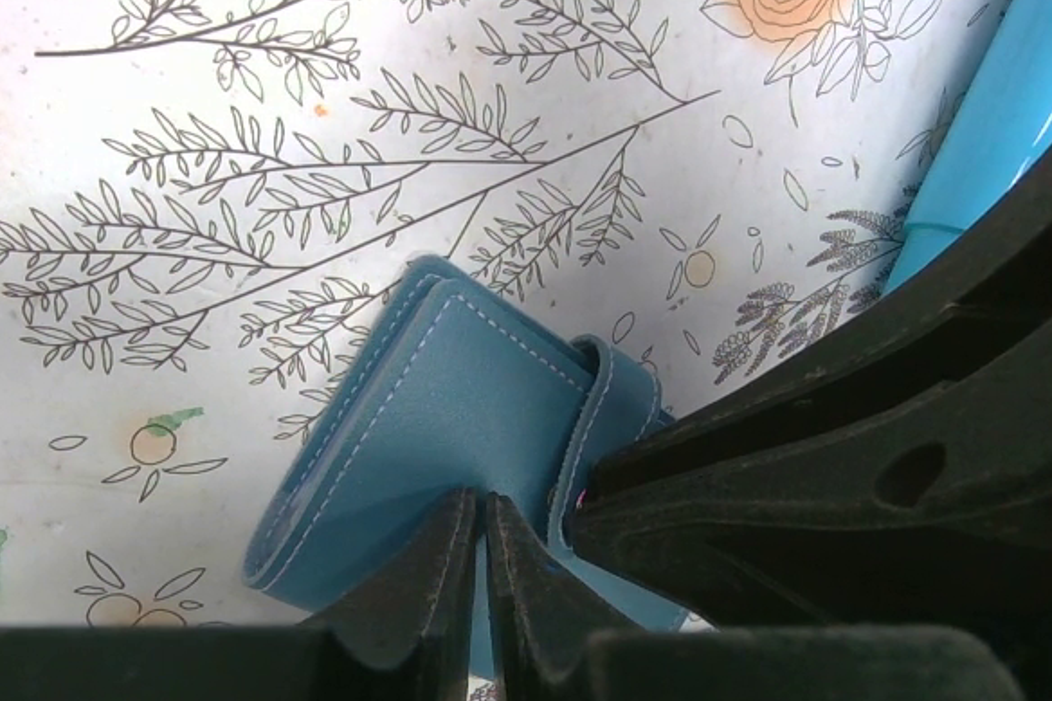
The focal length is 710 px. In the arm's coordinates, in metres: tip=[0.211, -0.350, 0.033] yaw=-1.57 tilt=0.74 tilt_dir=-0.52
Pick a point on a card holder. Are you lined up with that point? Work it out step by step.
Card holder: at (445, 408)
Spot straight below the gripper: (478, 508)
Offset right in the picture ≈ -0.007 m
Offset up in the picture ≈ 0.022 m
Picture right, in the arm's axes = (cos(yaw), sin(yaw)) = (cos(-1.57), sin(-1.57)) = (0.001, -1.000)
Picture up, in the arm's axes = (-sin(yaw), cos(yaw)) = (1.000, 0.001)
Move = offset right × picture right + offset up × picture up = -0.007 × (0.001, -1.000) + 0.022 × (1.000, 0.001) = (0.022, 0.007) m
Target = tip + move = (0.211, -0.350) + (0.022, 0.007) = (0.233, -0.343) m
Distance to move = √(0.022² + 0.007²) = 0.023 m
Lined up (within 0.02 m)? 0.023 ≥ 0.02, so no
